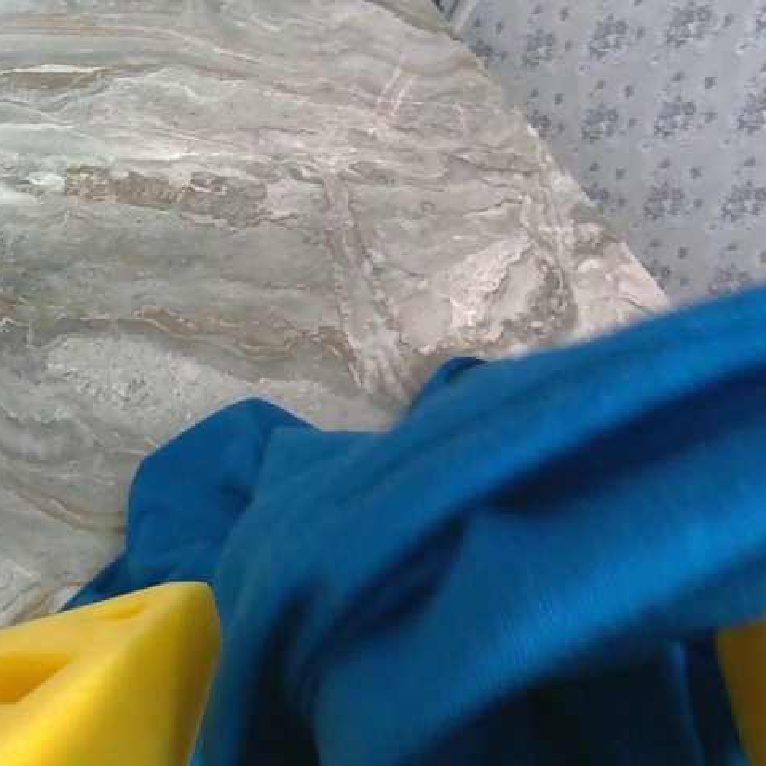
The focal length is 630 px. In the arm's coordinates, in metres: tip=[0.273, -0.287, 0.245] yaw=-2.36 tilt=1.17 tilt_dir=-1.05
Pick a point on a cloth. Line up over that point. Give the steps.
Cloth: at (498, 581)
Where the gripper would land: (466, 619)
Offset right in the picture ≈ -0.011 m, ignoring height (the point only appears right of the landing spot because of the viewpoint)
Offset up in the picture ≈ -0.004 m
Picture right, in the arm's axes = (cos(yaw), sin(yaw)) = (cos(-2.36), sin(-2.36)) = (-0.710, -0.704)
Picture up, in the arm's axes = (-sin(yaw), cos(yaw)) = (0.704, -0.710)
Move = offset right · picture right + offset up · picture up = -0.011 · (-0.710, -0.704) + (-0.004) · (0.704, -0.710) = (0.005, 0.011) m
Target = tip + move = (0.273, -0.287) + (0.005, 0.011) = (0.278, -0.276) m
Distance to move = √(0.005² + 0.011²) = 0.012 m
Already lined up (within 0.02 m)? 0.012 < 0.02, so yes
